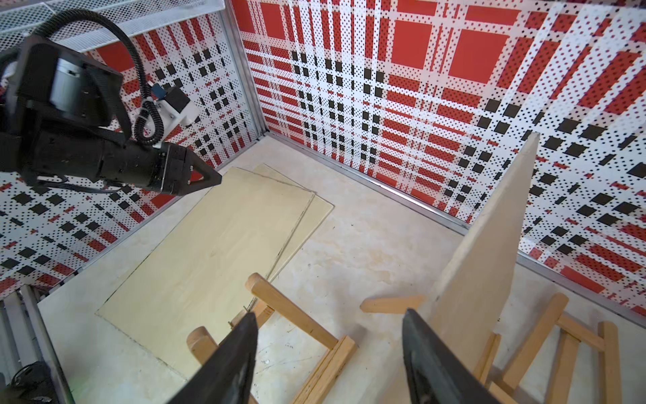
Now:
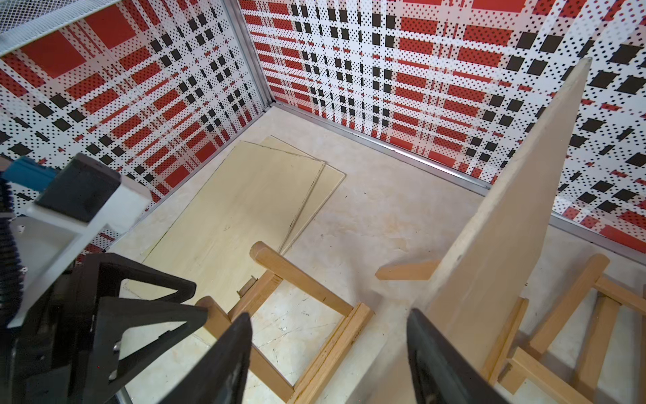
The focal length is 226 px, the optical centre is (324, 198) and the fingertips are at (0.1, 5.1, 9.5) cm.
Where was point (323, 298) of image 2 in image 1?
[310, 330]
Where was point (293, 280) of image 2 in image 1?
[282, 310]
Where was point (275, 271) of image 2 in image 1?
[268, 302]
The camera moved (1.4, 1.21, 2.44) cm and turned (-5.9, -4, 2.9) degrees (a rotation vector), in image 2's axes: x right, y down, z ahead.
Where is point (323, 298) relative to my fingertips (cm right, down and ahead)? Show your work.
Same point in image 1: (310, 330)
Lens distortion: small
Without the rotation = (310, 330) rotated by (5.9, 4, -2.9) degrees = (332, 300)
Disparity in x = 332 - 323 = 9 px, too small to triangulate
Estimated depth ≈ 31.9 cm
Right of the camera ≈ -0.3 cm
Down from the camera ≈ 13.1 cm
Offset = (right, down, depth) - fingertips = (-0.3, 13.1, 31.9) - (0.1, 5.1, 9.5) = (-0.4, 8.0, 22.4) cm
Between the fingers? no
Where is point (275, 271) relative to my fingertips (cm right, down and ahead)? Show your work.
Same point in image 1: (268, 302)
Lens distortion: small
Without the rotation = (268, 302) rotated by (5.9, 4, -2.9) degrees = (291, 276)
Disparity in x = 291 - 275 = 16 px
Pixels from centre = 291 - 324 = -33 px
Depth = (focal length × move right - pixels from centre × move ahead) / disparity = (226 × 1.4 - (-33) × 2.44) / 16 = (316.4 - (-80.52)) / 16 = 396.92 / 16 = 24.8 cm
Right of the camera ≈ -5.4 cm
Down from the camera ≈ 7.4 cm
Offset = (right, down, depth) - fingertips = (-5.4, 7.4, 24.8) - (0.1, 5.1, 9.5) = (-5.5, 2.3, 15.3) cm
Between the fingers? no
